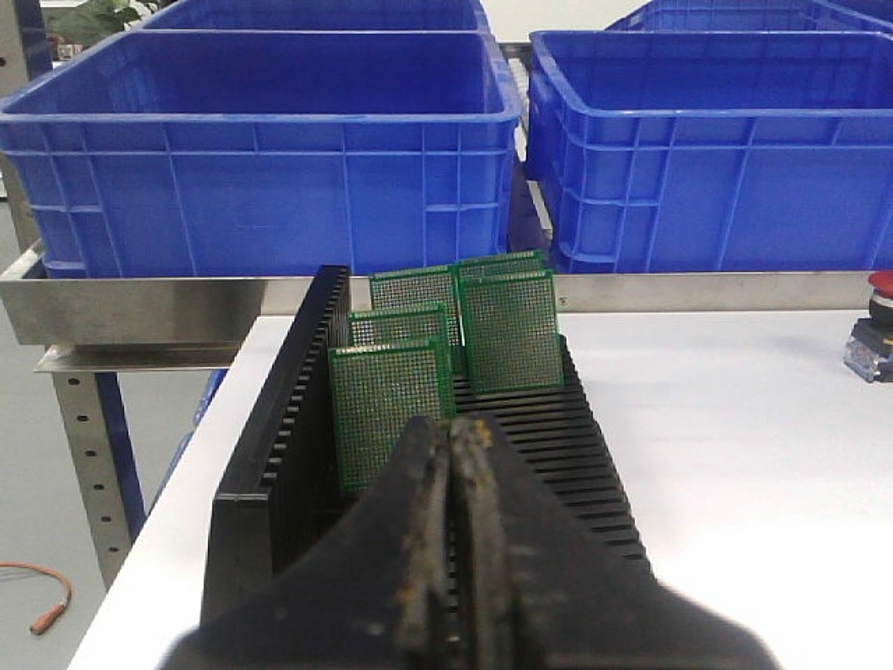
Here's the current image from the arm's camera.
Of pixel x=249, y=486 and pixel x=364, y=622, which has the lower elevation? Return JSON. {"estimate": "pixel x=249, y=486"}
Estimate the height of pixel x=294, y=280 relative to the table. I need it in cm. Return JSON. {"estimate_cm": 3.2}
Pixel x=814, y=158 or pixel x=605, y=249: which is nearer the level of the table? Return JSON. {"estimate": "pixel x=605, y=249"}
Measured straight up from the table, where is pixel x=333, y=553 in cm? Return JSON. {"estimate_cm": 20.7}
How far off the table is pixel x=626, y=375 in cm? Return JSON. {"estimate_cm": 0.0}
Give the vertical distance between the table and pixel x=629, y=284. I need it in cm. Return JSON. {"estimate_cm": 2.5}
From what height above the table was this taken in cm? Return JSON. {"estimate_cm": 26.3}
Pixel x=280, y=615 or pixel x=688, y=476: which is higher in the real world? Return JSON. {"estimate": "pixel x=280, y=615"}
